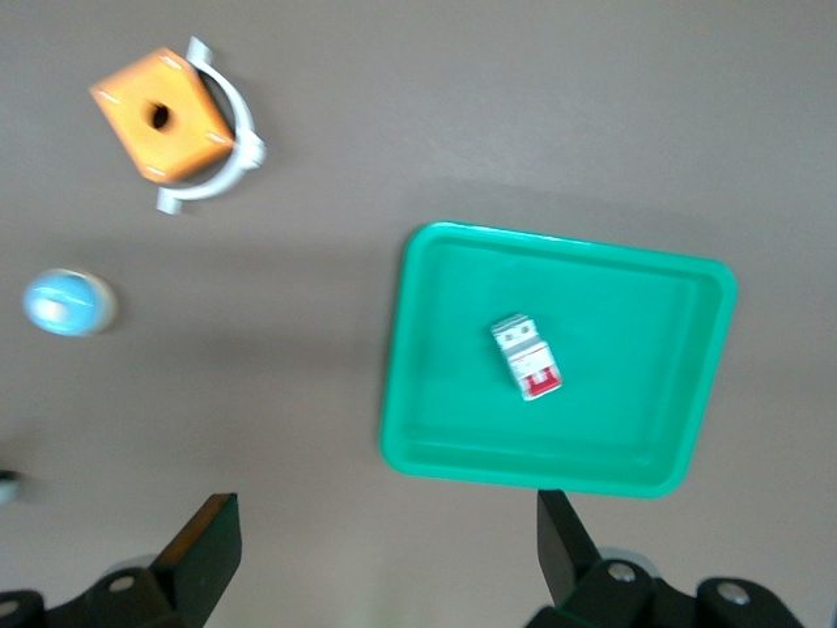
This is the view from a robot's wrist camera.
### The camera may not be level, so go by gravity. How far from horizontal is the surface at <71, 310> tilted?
24 deg

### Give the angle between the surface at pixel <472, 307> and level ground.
0 deg

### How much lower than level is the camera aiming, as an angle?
76 deg

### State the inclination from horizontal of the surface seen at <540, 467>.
53 deg

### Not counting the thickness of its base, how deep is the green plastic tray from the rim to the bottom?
2.5 cm

